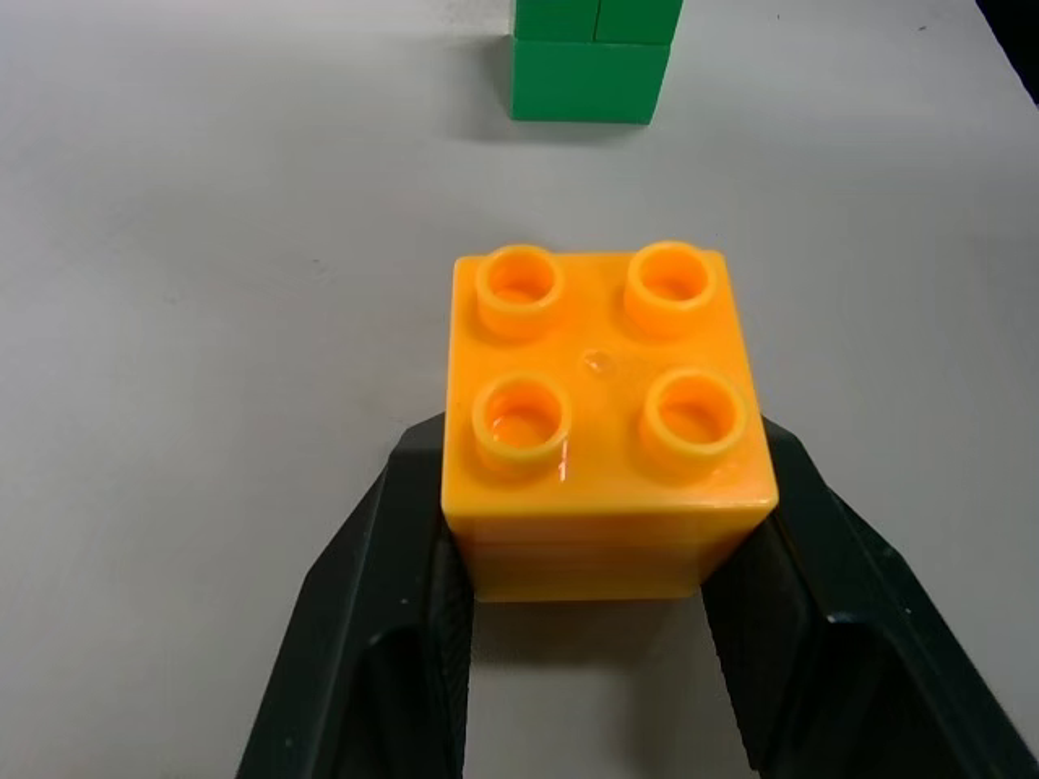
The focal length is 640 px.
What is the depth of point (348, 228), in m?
0.131
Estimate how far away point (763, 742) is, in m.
0.067
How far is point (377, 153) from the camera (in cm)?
14.3
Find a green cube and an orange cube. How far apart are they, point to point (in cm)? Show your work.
Green cube: pixel (564, 81), depth: about 13.8 cm
Orange cube: pixel (607, 466), depth: about 6.6 cm
Gap in the image plane: about 7.5 cm
Depth gap = 13.8 - 6.6 = 7.2 cm
Total distance = sqrt(gap in the image plane^2 + depth gap^2) = sqrt(7.5^2 + 7.2^2) = 10.4 cm
